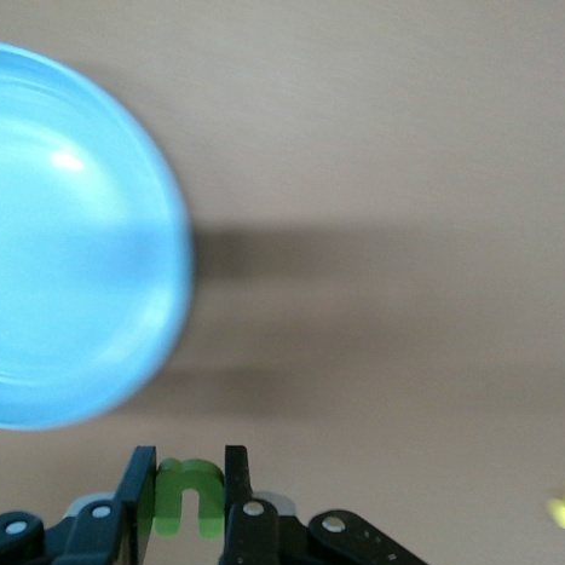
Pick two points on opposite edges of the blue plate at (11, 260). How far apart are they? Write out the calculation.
Real span ≈ 19.6 cm
Edges: (9, 46), (9, 427)
Apparent span = 427 - 46 = 381 px
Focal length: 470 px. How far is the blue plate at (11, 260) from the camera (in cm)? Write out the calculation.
Distance from the camera = focal length * real span / apparent span = 470 * 19.6 / 381 = 24.2 cm
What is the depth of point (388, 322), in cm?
26.4
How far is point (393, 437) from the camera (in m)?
0.283
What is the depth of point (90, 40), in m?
0.231
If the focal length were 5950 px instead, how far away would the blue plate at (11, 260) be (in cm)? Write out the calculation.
Distance from the camera = focal length * real span / apparent span = 5950 * 19.6 / 381 = 306.1 cm
